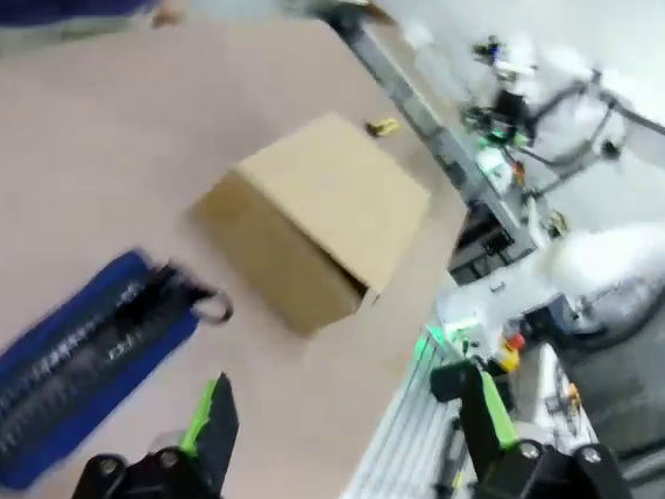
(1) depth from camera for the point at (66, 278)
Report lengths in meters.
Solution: About 0.302 m.
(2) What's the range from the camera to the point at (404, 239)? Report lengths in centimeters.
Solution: I'd estimate 47.7 cm.
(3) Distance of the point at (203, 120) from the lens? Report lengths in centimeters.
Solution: I'd estimate 49.9 cm.
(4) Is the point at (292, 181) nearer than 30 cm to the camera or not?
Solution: no
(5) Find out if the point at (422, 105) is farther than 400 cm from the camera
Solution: no
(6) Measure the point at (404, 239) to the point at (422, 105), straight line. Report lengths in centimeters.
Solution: Just about 141.9 cm.
